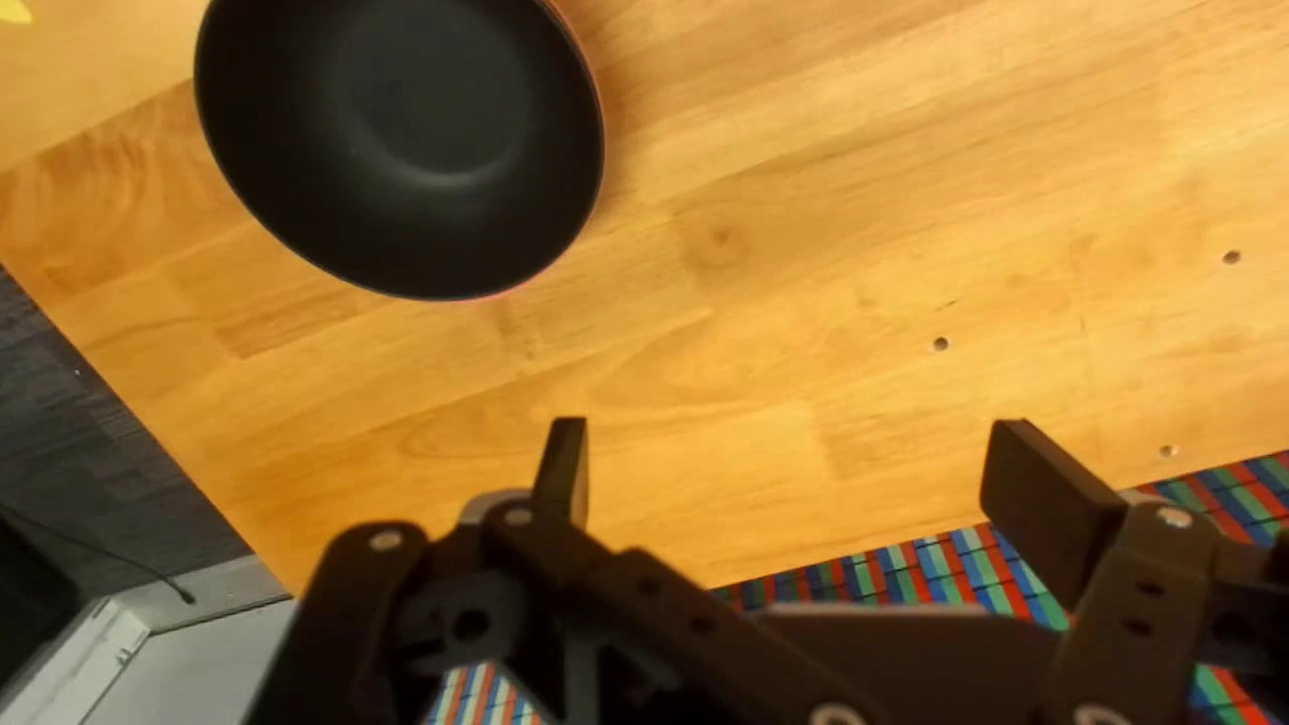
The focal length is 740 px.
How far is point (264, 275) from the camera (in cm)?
44.9
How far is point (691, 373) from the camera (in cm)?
46.8
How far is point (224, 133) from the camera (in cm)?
33.8
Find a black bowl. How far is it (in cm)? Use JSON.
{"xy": [424, 141], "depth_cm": 38.1}
